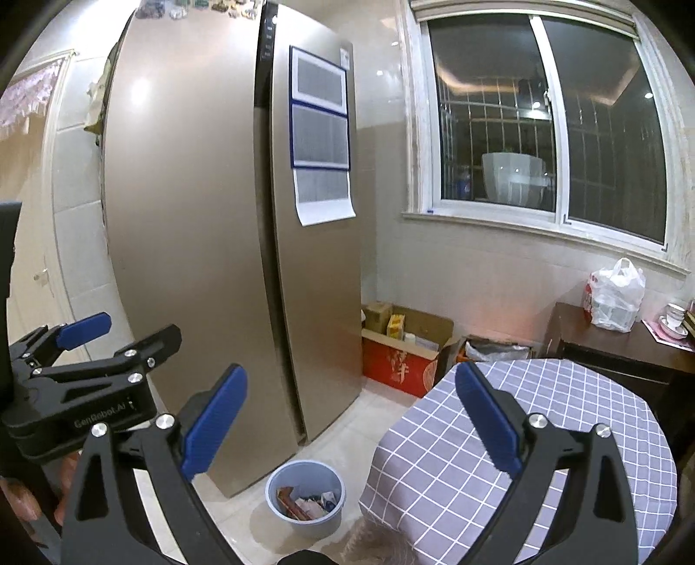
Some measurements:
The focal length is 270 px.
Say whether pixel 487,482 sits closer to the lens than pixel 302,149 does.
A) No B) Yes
B
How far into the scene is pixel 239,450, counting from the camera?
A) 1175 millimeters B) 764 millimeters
B
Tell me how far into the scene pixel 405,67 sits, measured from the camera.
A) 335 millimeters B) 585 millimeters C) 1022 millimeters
C
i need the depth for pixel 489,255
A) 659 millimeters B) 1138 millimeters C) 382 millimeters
B
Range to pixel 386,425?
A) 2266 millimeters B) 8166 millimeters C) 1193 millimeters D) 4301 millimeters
C
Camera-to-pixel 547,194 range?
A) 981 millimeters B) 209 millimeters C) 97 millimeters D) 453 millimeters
A
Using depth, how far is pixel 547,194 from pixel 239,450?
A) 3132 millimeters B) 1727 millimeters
B
